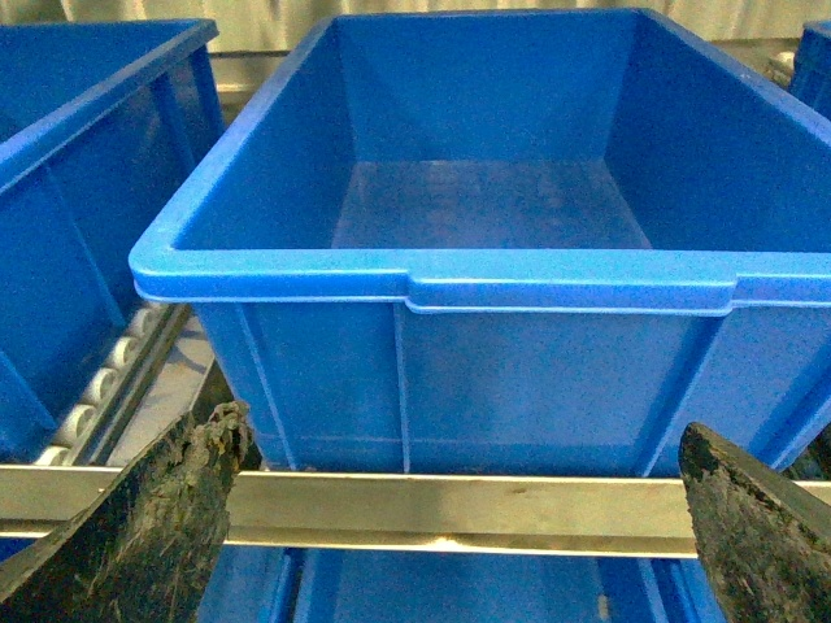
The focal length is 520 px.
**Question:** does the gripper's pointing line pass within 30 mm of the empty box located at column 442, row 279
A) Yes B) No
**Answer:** A) Yes

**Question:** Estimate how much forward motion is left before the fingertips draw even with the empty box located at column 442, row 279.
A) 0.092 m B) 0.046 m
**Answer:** A) 0.092 m

